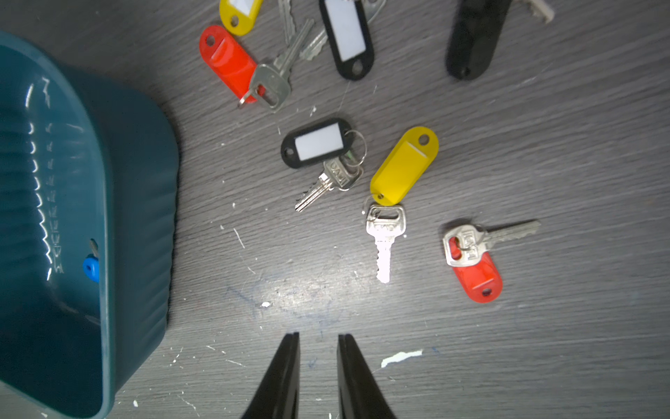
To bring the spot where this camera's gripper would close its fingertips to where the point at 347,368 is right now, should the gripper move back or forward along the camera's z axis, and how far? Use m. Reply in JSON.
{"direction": "back", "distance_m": 0.020}

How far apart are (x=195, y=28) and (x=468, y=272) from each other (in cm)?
22.9

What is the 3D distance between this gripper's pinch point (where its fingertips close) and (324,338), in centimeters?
10.8

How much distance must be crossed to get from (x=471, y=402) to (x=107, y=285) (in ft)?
0.84

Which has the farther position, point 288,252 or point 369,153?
point 288,252

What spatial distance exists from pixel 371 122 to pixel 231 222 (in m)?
0.12

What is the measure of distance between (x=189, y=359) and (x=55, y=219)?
179 mm

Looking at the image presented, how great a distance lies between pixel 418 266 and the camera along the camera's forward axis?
0.524ft

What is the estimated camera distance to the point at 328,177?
157 millimetres

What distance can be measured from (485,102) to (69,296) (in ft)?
1.29

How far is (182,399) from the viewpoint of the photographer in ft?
0.84

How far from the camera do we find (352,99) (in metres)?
0.14

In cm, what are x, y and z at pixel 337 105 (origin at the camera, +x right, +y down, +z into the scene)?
(0.7, -6.0, 14.5)

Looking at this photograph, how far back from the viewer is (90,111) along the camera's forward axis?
0.359ft

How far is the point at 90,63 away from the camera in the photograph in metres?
0.18

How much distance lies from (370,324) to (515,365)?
10.1 centimetres

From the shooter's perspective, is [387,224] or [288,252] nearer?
[387,224]

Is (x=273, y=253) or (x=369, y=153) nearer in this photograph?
(x=369, y=153)

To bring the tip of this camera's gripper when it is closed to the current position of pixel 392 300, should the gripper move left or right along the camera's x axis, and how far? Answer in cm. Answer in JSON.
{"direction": "right", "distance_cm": 4.7}

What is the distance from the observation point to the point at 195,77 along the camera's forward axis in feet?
0.53

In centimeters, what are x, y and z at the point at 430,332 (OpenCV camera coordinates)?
(7.6, 8.2, 17.0)

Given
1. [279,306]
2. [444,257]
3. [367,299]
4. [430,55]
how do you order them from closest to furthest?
[430,55] → [444,257] → [367,299] → [279,306]

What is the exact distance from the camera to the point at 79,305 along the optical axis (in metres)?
0.24

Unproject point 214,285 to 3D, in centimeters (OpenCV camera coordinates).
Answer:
(-9.7, 6.0, 20.4)

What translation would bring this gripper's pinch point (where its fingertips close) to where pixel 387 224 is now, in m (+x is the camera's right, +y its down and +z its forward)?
(0.040, -0.042, 0.060)

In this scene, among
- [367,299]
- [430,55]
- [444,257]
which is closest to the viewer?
[430,55]

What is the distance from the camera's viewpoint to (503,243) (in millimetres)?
144
